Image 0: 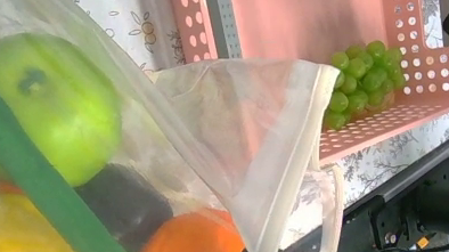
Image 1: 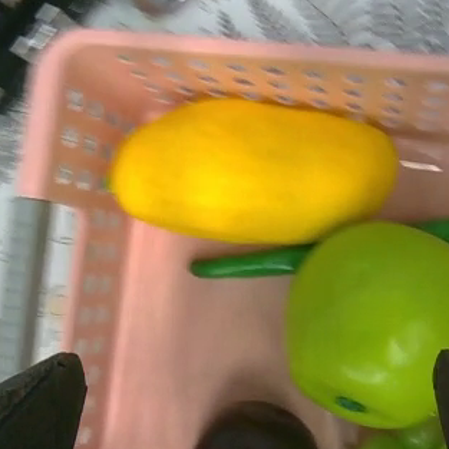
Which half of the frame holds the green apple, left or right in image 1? right
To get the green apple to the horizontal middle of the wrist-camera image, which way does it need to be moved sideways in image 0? right
